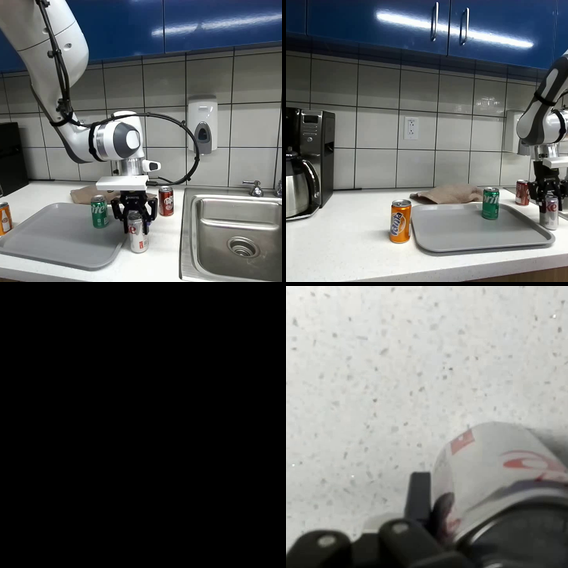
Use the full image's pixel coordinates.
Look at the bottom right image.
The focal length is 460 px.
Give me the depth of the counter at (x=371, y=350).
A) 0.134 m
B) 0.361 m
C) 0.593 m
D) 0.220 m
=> D)
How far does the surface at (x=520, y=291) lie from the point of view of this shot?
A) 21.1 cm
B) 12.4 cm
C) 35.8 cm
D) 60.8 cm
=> A)
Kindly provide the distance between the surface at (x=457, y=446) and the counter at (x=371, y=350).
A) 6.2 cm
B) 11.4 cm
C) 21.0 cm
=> A)
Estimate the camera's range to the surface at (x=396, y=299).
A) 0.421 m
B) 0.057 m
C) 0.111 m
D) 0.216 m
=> D)
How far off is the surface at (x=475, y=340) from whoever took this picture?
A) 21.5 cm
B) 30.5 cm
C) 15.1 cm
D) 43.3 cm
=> A)
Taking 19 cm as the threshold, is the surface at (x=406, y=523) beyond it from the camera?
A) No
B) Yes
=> A)
